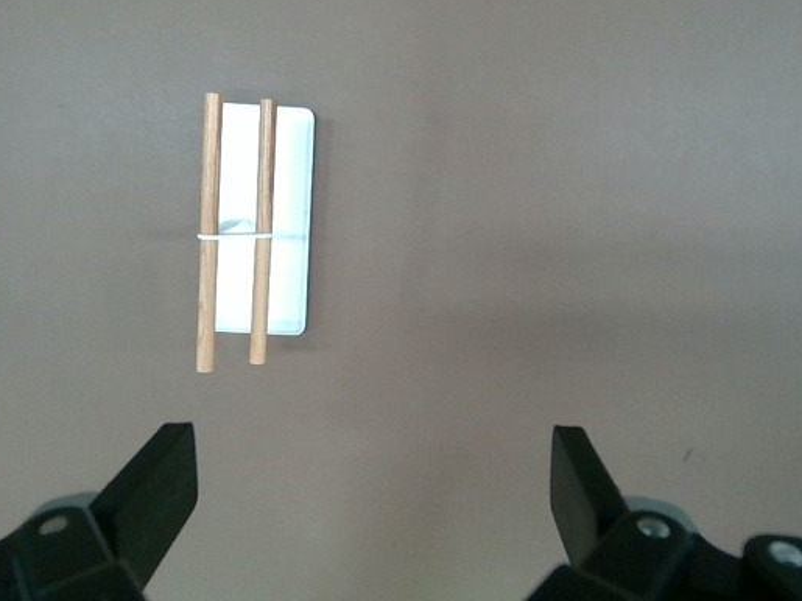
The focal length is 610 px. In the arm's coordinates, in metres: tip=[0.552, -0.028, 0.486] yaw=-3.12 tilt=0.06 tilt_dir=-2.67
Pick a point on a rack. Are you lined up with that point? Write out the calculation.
Rack: at (262, 228)
Where the gripper would land: (379, 263)
Gap right in the image ~ -0.104 m
Gap up in the image ~ 0.046 m
Image right, in the arm's axes = (cos(yaw), sin(yaw)) = (cos(-3.12), sin(-3.12)) = (-1.000, -0.022)
Image up, in the arm's axes = (-sin(yaw), cos(yaw)) = (0.022, -1.000)
Move = gap right * image right + gap up * image up = -0.104 * (-1.000, -0.022) + 0.046 * (0.022, -1.000) = (0.105, -0.044) m
Goal = tip + move = (0.552, -0.028) + (0.105, -0.044) = (0.657, -0.072) m
Distance to move = sqrt(0.105**2 + (-0.044)**2) = 0.114 m
Lined up (within 0.02 m)? 0.114 >= 0.02, so no
